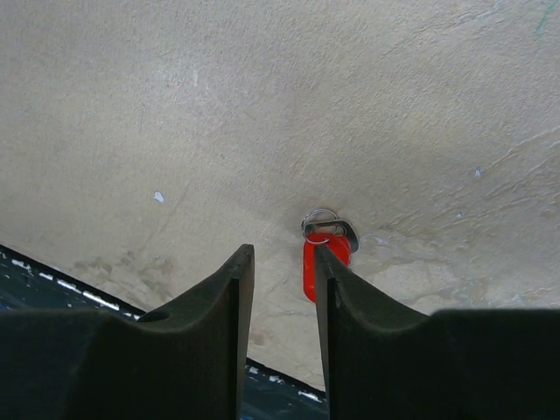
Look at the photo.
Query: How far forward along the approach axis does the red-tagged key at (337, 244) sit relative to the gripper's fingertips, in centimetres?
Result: The red-tagged key at (337, 244): 0.7 centimetres.
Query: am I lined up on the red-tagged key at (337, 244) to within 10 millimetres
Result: no
